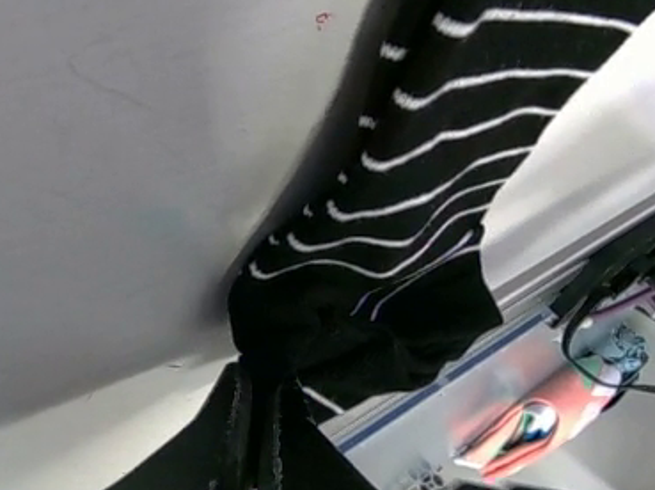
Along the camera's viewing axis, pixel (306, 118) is 0.109 meters out.
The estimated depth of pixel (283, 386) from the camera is 0.126 meters.
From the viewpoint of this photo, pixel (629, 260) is 0.384 meters away.
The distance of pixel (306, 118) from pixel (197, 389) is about 0.081 meters.
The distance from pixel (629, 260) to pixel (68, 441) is 0.329 meters.
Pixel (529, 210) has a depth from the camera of 0.229 meters.
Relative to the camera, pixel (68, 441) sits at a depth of 0.138 meters.
